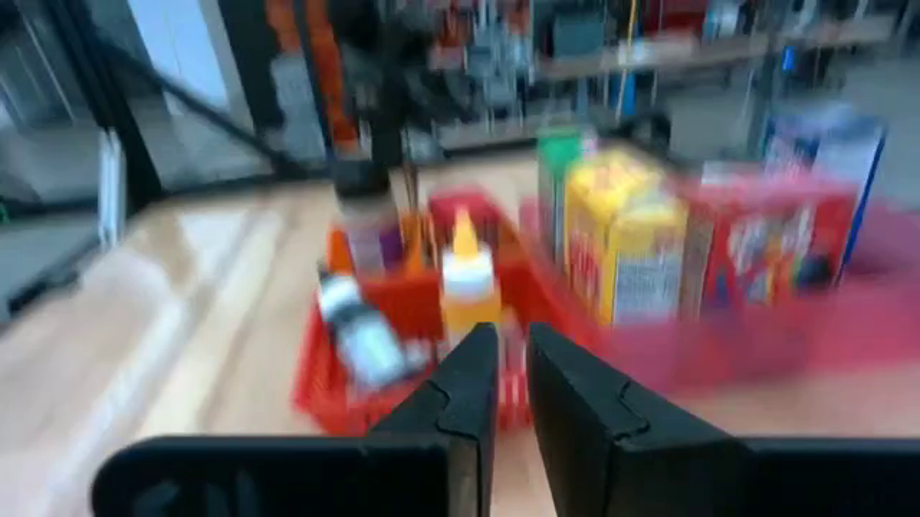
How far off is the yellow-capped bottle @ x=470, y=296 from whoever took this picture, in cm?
about 24.8 cm
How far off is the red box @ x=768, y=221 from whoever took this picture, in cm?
about 23.5 cm
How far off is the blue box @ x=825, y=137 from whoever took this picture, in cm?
about 30.5 cm
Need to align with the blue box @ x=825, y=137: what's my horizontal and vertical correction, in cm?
22.9 cm to the right, then 2.6 cm up
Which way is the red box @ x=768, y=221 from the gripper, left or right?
right
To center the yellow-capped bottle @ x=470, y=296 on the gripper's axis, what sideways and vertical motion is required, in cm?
0.7 cm to the left, then 4.8 cm down
